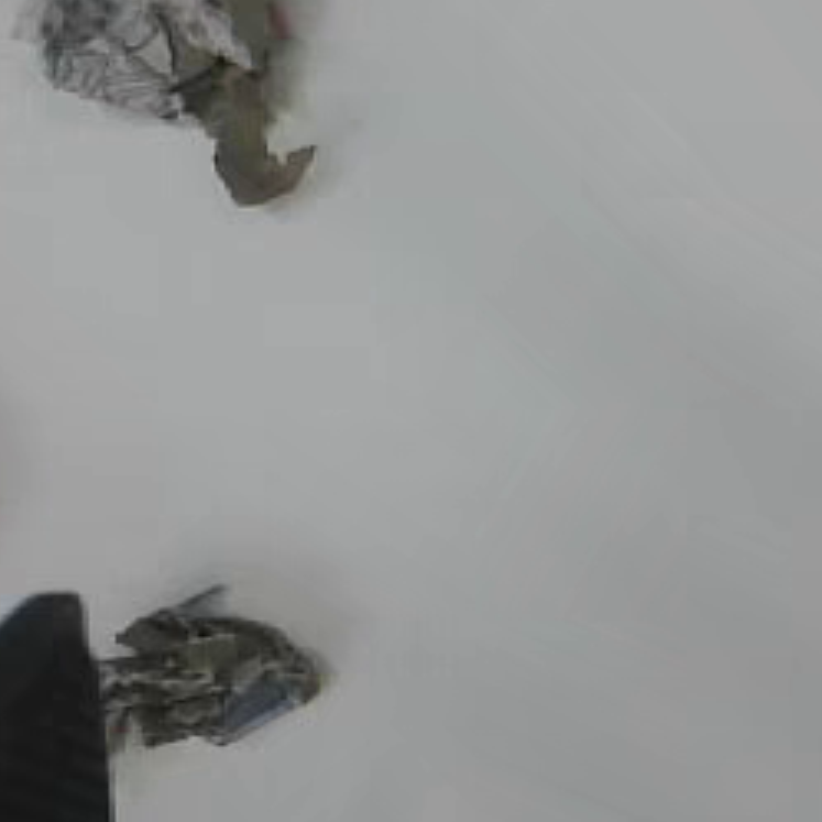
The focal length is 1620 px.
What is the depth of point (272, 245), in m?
0.322
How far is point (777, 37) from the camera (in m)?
0.315
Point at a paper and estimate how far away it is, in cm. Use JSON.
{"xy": [163, 34], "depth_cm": 32.0}
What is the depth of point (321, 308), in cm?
32.0
